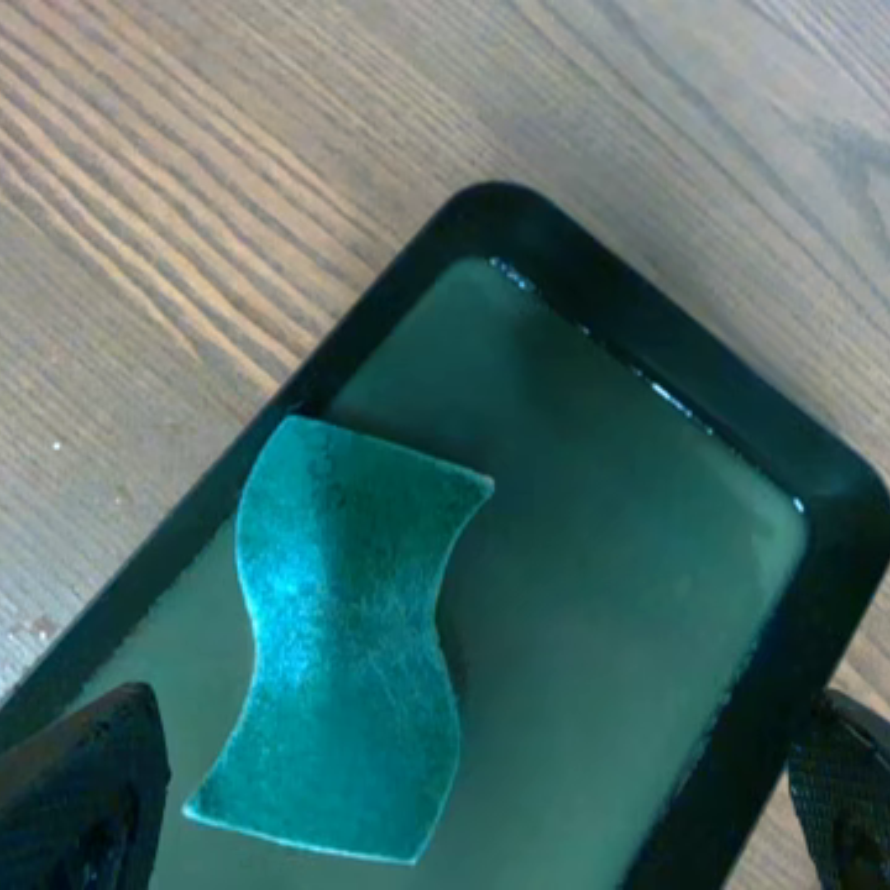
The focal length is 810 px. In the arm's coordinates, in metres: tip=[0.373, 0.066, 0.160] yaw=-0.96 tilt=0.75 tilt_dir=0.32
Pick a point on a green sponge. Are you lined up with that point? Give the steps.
Green sponge: at (339, 646)
Where the gripper would land, going straight down: (350, 685)
Offset right in the picture ≈ -0.003 m
Offset up in the picture ≈ 0.011 m
Picture right, in the arm's axes = (cos(yaw), sin(yaw)) = (cos(-0.96), sin(-0.96)) = (0.574, -0.819)
Picture up, in the arm's axes = (-sin(yaw), cos(yaw)) = (0.819, 0.574)
Move = offset right * picture right + offset up * picture up = -0.003 * (0.574, -0.819) + 0.011 * (0.819, 0.574) = (0.007, 0.009) m
Goal = tip + move = (0.373, 0.066) + (0.007, 0.009) = (0.380, 0.075) m
Distance to move = sqrt(0.007^2 + 0.009^2) = 0.011 m
Lined up (within 0.02 m)? 0.011 < 0.02, so yes
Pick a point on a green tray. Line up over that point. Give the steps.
Green tray: at (673, 522)
Where the gripper would land, going straight down: (350, 685)
Offset right in the picture ≈ 0.114 m
Offset up in the picture ≈ 0.055 m
Picture right, in the arm's axes = (cos(yaw), sin(yaw)) = (cos(-0.96), sin(-0.96)) = (0.574, -0.819)
Picture up, in the arm's axes = (-sin(yaw), cos(yaw)) = (0.819, 0.574)
Move = offset right * picture right + offset up * picture up = 0.114 * (0.574, -0.819) + 0.055 * (0.819, 0.574) = (0.110, -0.062) m
Goal = tip + move = (0.373, 0.066) + (0.110, -0.062) = (0.483, 0.004) m
Distance to move = sqrt(0.110^2 + (-0.062)^2) = 0.126 m
Already lined up (within 0.02 m)? 0.126 >= 0.02, so no
